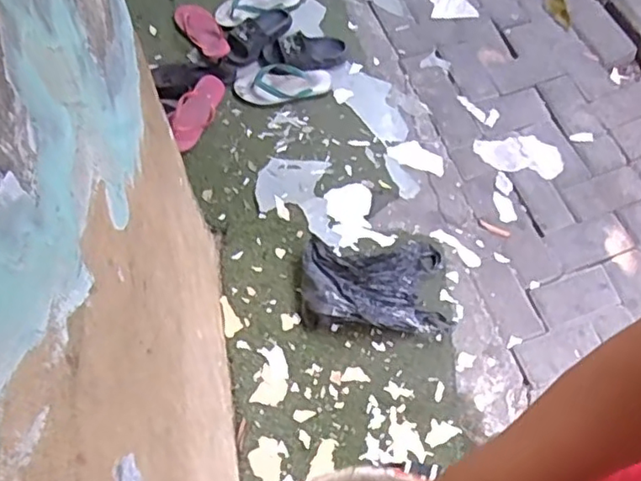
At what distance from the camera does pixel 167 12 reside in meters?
1.897

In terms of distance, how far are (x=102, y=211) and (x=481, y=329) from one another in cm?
102.9

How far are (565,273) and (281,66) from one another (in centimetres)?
92.0

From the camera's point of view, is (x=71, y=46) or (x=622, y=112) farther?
(x=622, y=112)

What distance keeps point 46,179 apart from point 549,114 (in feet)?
5.079

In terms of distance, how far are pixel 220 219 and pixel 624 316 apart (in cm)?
100.8

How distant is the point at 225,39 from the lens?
176.4cm

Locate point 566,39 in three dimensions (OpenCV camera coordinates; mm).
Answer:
(732, -597, 1842)

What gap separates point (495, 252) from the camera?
1.487 meters

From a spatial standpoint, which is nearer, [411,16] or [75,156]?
[75,156]

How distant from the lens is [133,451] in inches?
21.00

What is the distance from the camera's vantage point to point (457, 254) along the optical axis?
1.480 meters

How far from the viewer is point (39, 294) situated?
1.268 feet

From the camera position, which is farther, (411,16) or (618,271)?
(411,16)

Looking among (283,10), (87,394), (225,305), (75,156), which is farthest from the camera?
(283,10)

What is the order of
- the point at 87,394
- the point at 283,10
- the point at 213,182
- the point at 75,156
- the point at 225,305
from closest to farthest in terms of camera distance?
the point at 87,394 < the point at 75,156 < the point at 225,305 < the point at 213,182 < the point at 283,10

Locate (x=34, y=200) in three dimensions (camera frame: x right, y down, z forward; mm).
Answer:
(-184, -26, 399)

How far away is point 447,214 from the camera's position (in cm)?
153.8

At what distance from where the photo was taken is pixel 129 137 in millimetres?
715

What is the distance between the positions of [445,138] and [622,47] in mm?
628

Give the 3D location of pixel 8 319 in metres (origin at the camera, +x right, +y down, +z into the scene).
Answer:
(-0.170, 0.043, 0.338)

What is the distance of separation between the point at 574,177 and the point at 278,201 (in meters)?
0.779

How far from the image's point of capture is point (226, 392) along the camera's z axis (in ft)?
4.004
